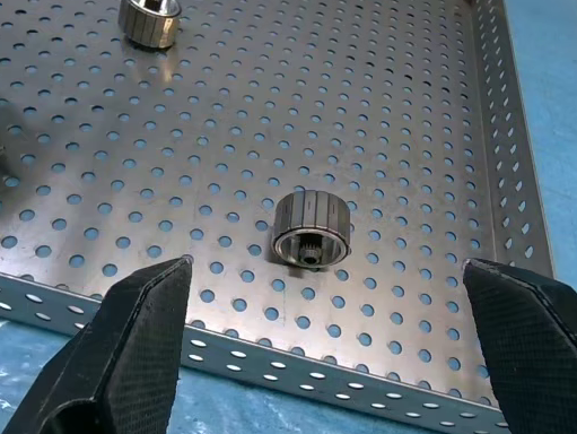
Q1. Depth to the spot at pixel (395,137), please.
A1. 28.5 centimeters

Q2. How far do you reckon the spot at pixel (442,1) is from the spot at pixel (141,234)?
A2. 36.3 centimeters

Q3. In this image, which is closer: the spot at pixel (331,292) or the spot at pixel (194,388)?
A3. The spot at pixel (194,388)

